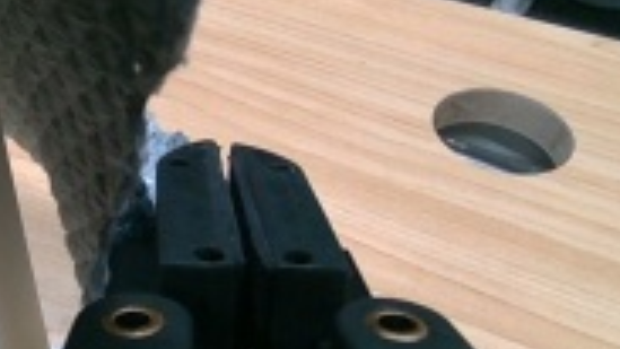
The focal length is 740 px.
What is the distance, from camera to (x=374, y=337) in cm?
7.0

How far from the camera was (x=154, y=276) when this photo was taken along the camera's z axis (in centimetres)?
8.3

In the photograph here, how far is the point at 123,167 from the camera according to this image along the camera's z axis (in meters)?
0.09

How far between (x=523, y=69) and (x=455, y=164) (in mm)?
71

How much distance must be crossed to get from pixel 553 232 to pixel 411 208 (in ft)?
0.15

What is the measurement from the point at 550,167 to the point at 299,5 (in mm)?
133

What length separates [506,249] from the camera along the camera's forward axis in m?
0.25

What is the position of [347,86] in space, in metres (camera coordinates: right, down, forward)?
(0.013, -0.035, 0.305)

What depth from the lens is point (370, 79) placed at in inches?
12.15

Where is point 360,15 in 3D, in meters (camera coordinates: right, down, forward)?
(0.021, -0.072, 0.344)

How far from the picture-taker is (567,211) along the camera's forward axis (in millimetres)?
264

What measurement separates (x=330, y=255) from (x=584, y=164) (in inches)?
8.73

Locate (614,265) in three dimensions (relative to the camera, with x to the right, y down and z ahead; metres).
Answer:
(0.091, 0.028, 0.249)

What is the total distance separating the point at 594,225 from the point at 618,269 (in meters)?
0.02

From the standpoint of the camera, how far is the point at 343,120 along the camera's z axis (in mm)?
288

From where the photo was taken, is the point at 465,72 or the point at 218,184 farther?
the point at 465,72

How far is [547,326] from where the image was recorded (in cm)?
22.7

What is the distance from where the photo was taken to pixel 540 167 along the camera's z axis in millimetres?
281

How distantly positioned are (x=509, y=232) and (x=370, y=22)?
129 mm
